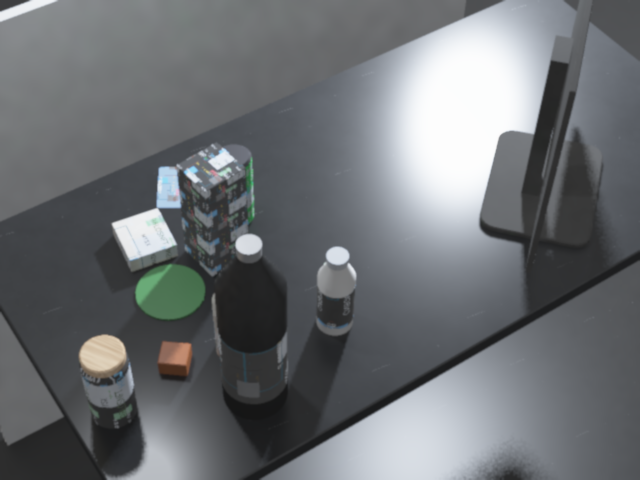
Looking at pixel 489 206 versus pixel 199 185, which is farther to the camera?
pixel 489 206

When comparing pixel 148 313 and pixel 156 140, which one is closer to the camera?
pixel 148 313

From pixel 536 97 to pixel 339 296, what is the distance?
609mm

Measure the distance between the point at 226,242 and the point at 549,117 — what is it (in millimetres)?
499

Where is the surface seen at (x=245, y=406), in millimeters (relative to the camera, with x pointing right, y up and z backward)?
(-97, -218, -1514)

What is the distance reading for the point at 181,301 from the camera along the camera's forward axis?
165.8 centimetres

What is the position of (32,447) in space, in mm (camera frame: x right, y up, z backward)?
(-626, -452, -2521)

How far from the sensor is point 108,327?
5.350ft

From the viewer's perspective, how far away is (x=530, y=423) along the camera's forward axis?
258.3 cm

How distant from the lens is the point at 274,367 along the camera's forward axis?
57.50 inches

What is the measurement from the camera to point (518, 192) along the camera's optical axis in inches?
70.82

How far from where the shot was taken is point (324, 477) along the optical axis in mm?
2487

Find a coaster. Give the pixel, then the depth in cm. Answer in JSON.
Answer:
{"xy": [170, 292], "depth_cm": 166.8}

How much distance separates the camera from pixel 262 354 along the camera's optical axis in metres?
1.43

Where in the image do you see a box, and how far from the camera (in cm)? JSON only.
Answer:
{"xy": [212, 206], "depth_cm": 158.5}

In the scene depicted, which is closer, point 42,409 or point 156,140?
point 156,140

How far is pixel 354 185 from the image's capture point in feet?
5.96

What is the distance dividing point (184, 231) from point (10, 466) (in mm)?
1055

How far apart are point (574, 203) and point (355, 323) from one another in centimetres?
41.0
